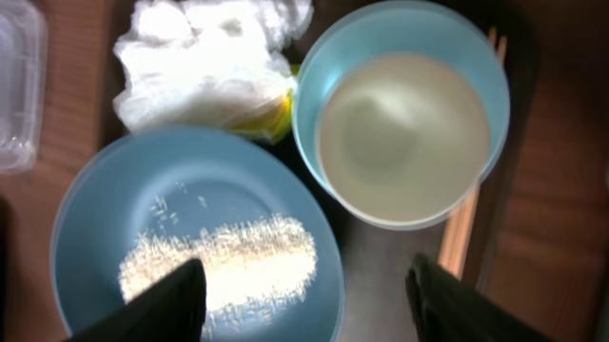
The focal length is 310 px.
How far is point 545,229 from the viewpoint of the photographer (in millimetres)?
219

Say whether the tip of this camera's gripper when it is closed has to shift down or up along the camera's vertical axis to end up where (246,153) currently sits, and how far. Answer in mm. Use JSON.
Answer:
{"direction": "up", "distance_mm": 45}

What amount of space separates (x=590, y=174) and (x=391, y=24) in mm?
176

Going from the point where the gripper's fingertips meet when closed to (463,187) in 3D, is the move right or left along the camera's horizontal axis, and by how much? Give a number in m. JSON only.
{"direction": "right", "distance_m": 0.092}

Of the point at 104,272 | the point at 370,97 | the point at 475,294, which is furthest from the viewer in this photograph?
the point at 104,272

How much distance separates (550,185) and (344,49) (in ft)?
0.573

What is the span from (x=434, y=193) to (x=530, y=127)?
9.9cm

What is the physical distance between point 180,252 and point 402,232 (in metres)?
0.174

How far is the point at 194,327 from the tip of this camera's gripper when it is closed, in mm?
33

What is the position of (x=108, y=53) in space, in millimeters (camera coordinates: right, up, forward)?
(-153, 92, 242)

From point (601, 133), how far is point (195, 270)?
0.268 metres

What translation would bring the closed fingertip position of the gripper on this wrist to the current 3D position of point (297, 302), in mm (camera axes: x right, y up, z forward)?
(-3, -67, 142)

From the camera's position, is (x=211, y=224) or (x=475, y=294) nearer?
(x=475, y=294)

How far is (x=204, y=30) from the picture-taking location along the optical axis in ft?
0.673

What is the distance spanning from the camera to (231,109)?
0.213 m

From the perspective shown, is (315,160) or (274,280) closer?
(315,160)

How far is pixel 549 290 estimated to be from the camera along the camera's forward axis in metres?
0.223

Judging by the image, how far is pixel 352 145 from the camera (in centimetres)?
18.8

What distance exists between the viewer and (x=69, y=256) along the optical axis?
0.716 feet

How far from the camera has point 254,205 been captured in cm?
23.6

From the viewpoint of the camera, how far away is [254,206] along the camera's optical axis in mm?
236

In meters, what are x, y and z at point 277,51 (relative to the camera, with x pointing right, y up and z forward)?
(-0.016, 0.079, 0.206)

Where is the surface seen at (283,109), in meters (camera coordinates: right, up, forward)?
(-0.012, 0.040, 0.208)

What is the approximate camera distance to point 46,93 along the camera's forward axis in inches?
10.06

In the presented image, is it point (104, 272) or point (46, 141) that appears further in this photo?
point (46, 141)

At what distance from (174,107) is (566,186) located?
278 millimetres

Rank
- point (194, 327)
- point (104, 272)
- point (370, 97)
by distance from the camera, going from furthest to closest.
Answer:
1. point (104, 272)
2. point (370, 97)
3. point (194, 327)
